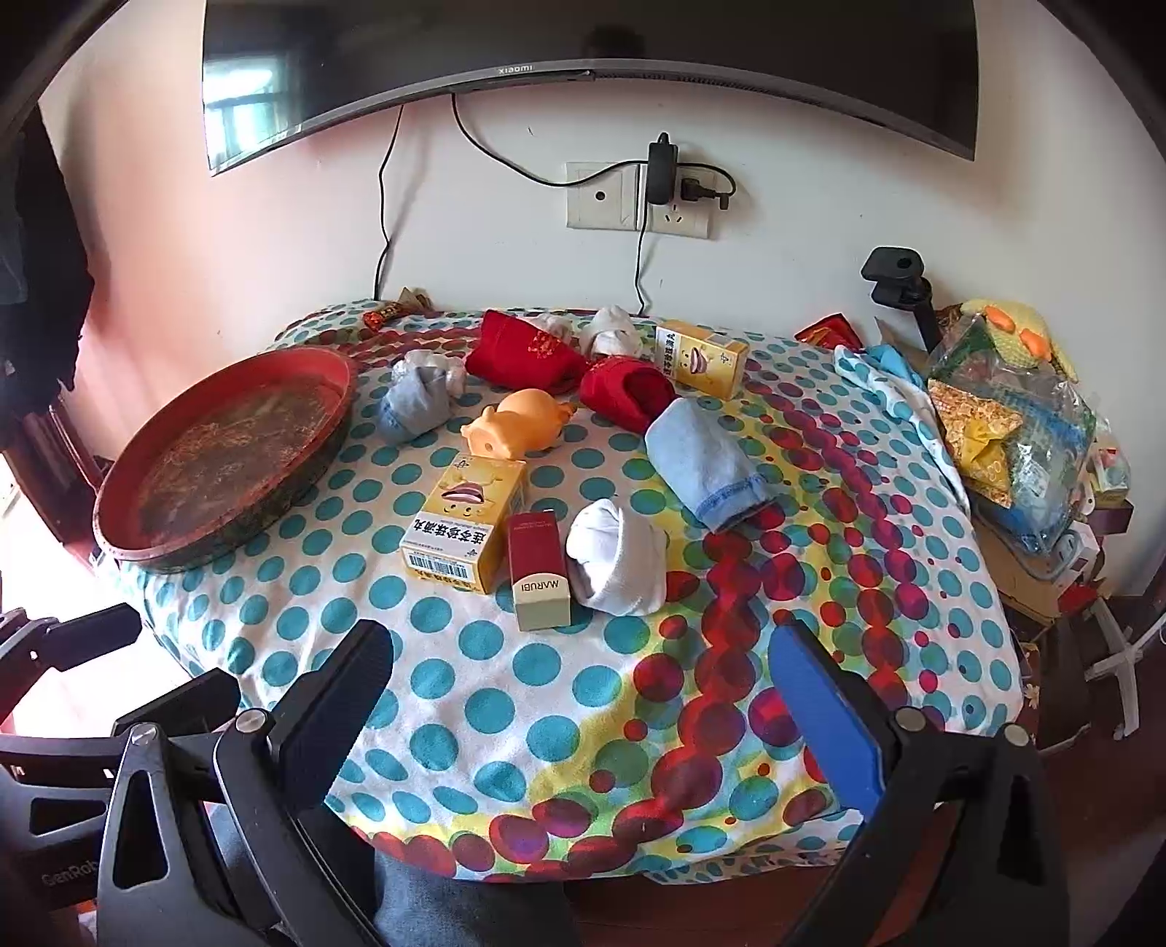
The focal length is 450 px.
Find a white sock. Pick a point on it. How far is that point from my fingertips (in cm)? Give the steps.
Where the fingertips would meet: pixel (584, 619), depth ≈ 12.9 cm
White sock: pixel (613, 547), depth ≈ 21.9 cm
Ahead = object depth - fingertip depth = 21.9 - 12.9 = 9.0 cm
Right of the fingertips ≈ 1.5 cm
Down from the fingertips ≈ -1.1 cm
Total distance = √(ahead² + right² + down²) = √(9.0² + 1.5² + (-1.1)²) = 9.2 cm
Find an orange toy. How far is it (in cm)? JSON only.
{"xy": [528, 419], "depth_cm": 30.8}
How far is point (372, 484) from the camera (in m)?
0.315
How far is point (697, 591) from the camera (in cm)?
24.3
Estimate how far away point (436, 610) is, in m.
0.239
